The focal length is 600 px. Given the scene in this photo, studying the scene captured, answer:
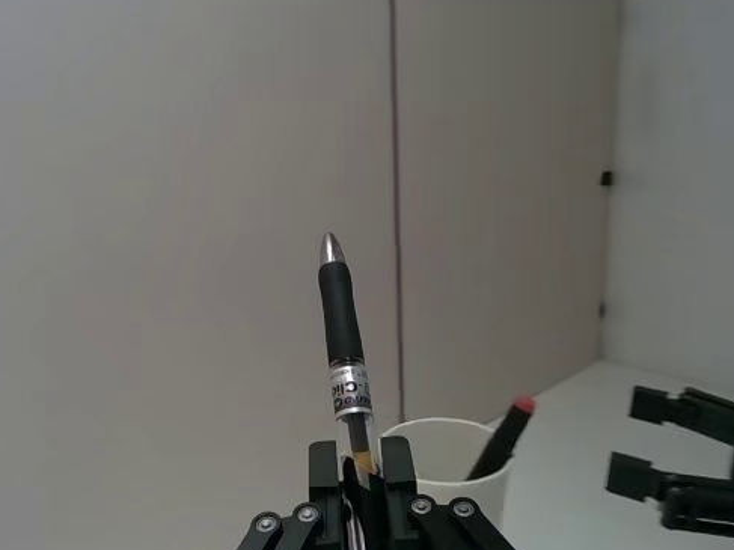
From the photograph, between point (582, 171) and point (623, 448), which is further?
point (582, 171)

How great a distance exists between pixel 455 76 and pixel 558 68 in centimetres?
17.8

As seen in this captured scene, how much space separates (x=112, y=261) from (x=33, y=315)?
0.175 feet

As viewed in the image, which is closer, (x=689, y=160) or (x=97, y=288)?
(x=97, y=288)

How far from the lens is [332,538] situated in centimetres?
14.7

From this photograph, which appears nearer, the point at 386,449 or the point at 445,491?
the point at 386,449

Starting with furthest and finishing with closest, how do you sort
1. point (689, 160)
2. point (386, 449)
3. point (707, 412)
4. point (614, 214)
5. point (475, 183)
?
point (614, 214)
point (689, 160)
point (475, 183)
point (707, 412)
point (386, 449)

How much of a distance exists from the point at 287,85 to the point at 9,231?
8.20 inches

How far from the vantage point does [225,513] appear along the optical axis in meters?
0.441

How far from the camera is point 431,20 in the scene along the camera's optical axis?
0.507m

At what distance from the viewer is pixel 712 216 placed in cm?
70.6

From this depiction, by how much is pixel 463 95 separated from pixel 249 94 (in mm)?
234

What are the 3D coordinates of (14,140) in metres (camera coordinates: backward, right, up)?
(-0.304, -0.188, 0.071)

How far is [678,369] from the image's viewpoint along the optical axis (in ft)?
2.552

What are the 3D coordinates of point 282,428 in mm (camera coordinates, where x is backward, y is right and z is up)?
(-468, -67, -121)

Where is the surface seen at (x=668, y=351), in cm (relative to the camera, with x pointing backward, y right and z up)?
(-78.0, 38.6, -9.8)

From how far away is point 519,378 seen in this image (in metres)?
0.711

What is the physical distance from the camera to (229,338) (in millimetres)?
420

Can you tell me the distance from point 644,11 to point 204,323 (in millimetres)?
628

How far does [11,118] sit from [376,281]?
11.97 inches

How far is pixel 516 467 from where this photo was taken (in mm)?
588

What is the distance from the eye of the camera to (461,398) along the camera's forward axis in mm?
635

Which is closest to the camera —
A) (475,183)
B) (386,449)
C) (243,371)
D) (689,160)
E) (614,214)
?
(386,449)
